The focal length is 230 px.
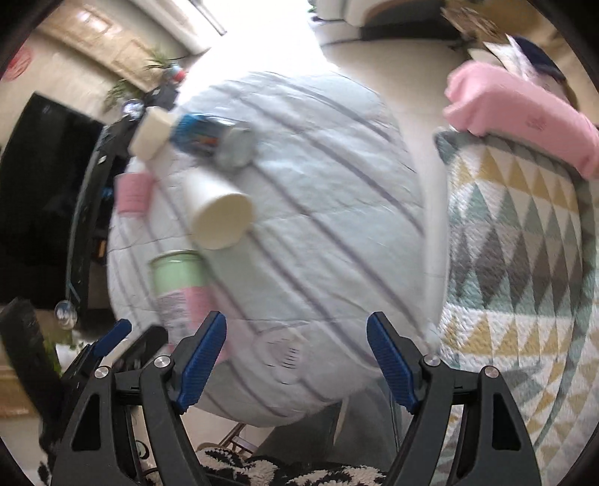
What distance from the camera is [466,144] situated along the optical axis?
473mm

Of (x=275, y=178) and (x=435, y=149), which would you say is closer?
(x=275, y=178)

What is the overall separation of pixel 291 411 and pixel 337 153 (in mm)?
293

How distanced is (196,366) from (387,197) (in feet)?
0.695

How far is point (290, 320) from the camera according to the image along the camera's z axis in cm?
22.8

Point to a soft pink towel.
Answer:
[520,112]

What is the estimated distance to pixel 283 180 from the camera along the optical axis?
0.249m

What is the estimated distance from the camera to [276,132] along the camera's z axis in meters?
0.262

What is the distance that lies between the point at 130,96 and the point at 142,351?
227.3 centimetres

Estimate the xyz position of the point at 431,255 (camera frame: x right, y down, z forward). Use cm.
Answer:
(53.1, -0.1, 79.2)

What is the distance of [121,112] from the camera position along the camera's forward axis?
3.800ft

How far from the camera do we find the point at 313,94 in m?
0.249

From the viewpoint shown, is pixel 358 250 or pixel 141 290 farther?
pixel 141 290

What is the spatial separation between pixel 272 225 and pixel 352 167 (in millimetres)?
106

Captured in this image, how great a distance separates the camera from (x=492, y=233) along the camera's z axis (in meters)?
0.425

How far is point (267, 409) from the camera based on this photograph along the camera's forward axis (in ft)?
0.744

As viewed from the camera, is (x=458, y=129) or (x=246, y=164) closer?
(x=246, y=164)

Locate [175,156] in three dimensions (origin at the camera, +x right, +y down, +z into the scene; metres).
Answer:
(-0.202, -0.169, 0.326)
